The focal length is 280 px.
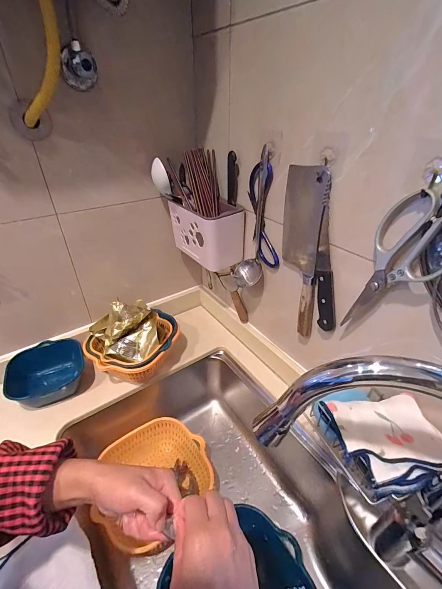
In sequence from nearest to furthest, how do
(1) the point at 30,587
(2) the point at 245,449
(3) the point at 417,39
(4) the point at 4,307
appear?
(3) the point at 417,39 < (1) the point at 30,587 < (4) the point at 4,307 < (2) the point at 245,449

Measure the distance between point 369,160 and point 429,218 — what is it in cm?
11.4

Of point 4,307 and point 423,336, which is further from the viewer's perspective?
point 4,307

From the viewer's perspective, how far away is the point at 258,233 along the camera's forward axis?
1.942ft

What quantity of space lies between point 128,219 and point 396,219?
549 millimetres

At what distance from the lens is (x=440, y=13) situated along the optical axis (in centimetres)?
27.4

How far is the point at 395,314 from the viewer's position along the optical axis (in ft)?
1.33

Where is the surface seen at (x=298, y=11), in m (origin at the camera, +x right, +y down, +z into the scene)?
(0.113, -0.415, 0.413)

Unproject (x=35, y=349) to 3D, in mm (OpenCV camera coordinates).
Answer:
(-445, 132, 676)

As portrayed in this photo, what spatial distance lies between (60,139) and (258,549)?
34.49 inches

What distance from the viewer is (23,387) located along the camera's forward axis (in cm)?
67.4

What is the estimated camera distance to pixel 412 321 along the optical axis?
389 millimetres

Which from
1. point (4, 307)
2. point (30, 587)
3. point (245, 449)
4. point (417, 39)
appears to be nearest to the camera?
point (417, 39)

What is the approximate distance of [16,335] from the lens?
65.5 cm

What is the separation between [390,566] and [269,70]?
819 millimetres

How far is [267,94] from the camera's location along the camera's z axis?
0.55 metres

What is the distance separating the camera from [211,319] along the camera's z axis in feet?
2.85

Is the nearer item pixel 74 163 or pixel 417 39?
pixel 417 39

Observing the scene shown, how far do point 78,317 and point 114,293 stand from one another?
0.411 feet

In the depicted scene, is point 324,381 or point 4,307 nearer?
point 324,381

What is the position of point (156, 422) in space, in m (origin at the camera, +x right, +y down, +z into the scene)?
(-0.163, 0.324, 0.711)

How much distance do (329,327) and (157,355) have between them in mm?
364

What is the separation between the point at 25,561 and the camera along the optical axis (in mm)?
391
